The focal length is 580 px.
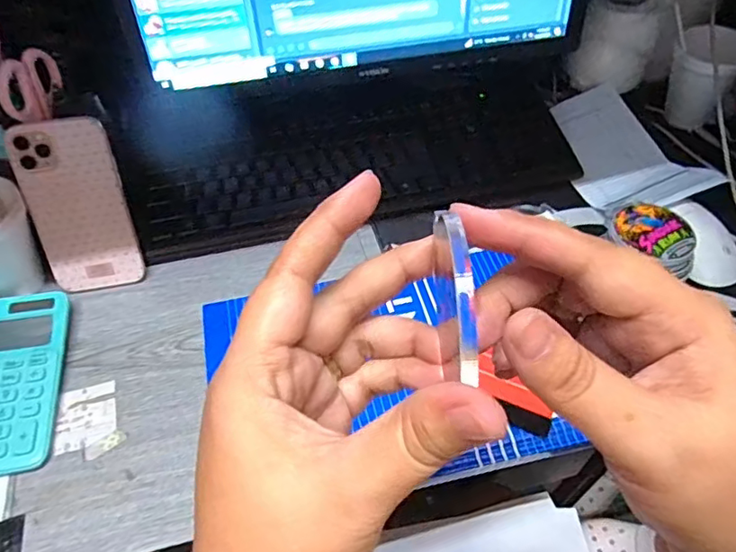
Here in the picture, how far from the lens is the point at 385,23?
55.3cm

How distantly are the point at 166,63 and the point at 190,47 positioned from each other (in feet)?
0.09

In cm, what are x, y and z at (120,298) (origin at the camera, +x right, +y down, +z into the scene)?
(-21.8, 1.9, 50.5)

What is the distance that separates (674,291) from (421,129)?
463mm

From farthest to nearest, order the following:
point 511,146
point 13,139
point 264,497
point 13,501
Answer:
point 511,146, point 13,139, point 13,501, point 264,497

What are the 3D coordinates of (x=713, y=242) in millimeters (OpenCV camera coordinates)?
(311, -30, 519)

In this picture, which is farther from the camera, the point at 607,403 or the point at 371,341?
the point at 371,341

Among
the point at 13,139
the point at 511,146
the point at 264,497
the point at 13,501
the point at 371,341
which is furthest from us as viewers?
the point at 511,146

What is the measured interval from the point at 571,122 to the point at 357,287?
0.56 m

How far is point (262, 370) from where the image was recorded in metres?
0.17

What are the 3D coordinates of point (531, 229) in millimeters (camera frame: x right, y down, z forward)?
(51, -14, 179)

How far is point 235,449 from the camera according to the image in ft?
0.55

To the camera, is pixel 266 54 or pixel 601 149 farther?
pixel 601 149

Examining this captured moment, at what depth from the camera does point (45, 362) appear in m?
0.44

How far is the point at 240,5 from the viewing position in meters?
0.51

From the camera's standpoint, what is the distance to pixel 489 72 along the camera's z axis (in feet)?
1.99

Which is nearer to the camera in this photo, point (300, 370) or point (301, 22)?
point (300, 370)

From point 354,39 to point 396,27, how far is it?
1.69 inches

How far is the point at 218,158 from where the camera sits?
0.57m

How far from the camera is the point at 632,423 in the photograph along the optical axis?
165 mm

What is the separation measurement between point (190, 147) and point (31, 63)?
0.510 feet

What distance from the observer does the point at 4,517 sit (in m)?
0.38

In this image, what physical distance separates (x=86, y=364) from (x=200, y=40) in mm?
300
